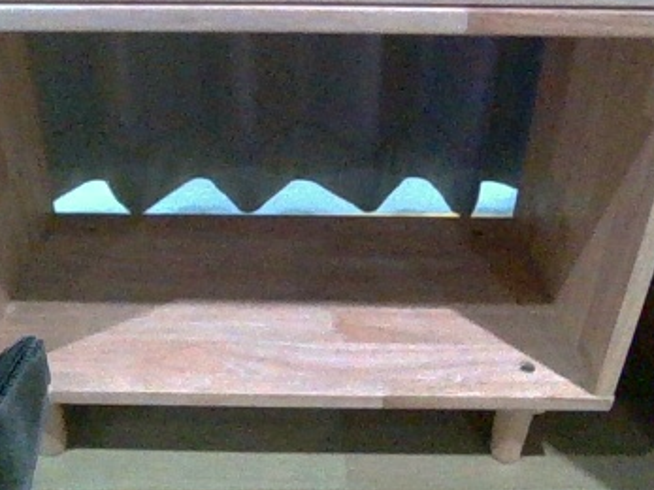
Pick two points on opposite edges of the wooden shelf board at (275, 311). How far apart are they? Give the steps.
Real size ≈ 55.3 cm
Edge pixels: (8, 310), (555, 314)
Size in pixels = √((555 - 8)² + (314 - 310)²) = 547 px
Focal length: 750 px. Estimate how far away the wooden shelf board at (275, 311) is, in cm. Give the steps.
Depth = focal length · real size / size in pixels = 750 · 55.3 / 547 = 75.8 cm
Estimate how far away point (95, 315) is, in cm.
76.1
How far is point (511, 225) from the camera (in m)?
0.883
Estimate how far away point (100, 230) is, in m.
0.891
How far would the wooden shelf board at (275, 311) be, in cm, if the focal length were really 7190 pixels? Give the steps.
Depth = focal length · real size / size in pixels = 7190 · 55.3 / 547 = 726.9 cm
